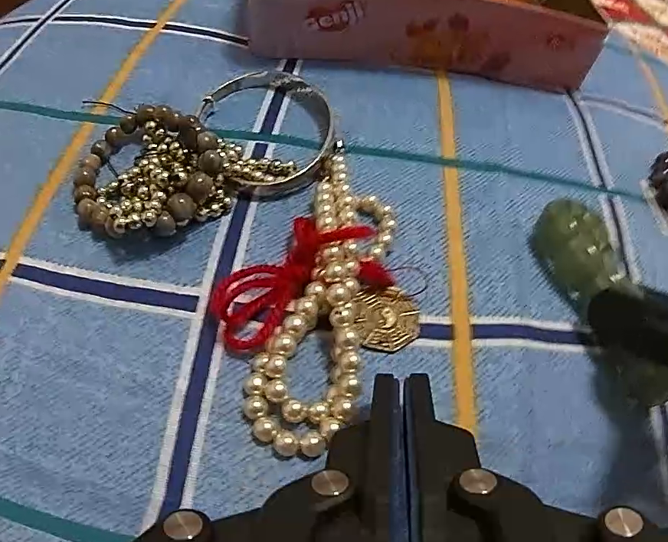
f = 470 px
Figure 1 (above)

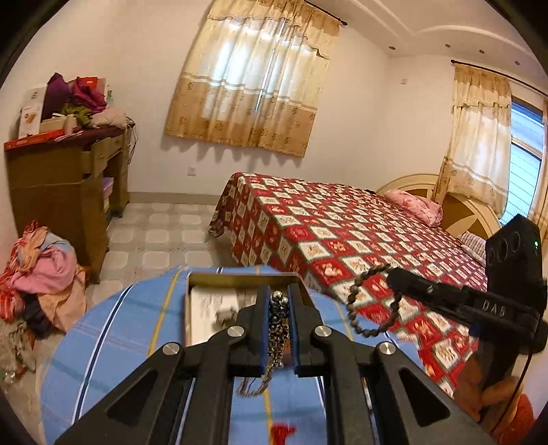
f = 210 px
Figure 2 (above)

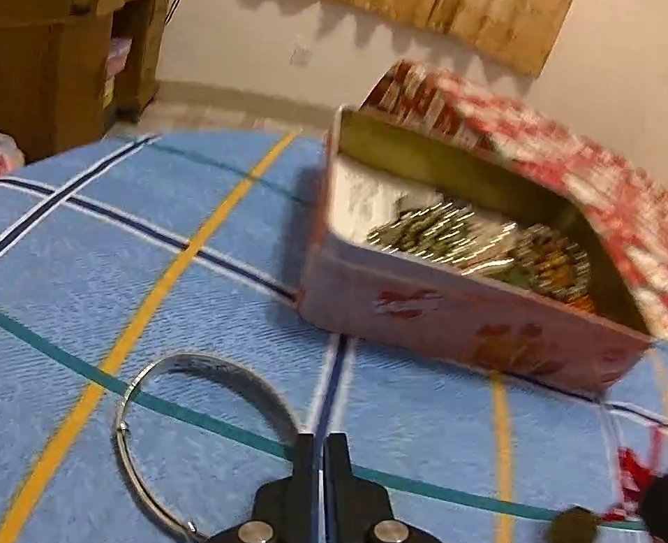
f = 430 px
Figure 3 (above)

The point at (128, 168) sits 8.7 inches from the camera.
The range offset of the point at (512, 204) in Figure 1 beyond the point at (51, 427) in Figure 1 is 2.7 inches.
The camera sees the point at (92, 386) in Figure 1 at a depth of 4.8 inches.
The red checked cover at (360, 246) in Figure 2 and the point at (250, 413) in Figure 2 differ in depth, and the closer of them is the point at (250, 413) in Figure 2.
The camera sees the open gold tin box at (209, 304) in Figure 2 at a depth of 12.7 inches.
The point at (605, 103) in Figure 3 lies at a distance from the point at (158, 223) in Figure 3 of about 107.3 inches.
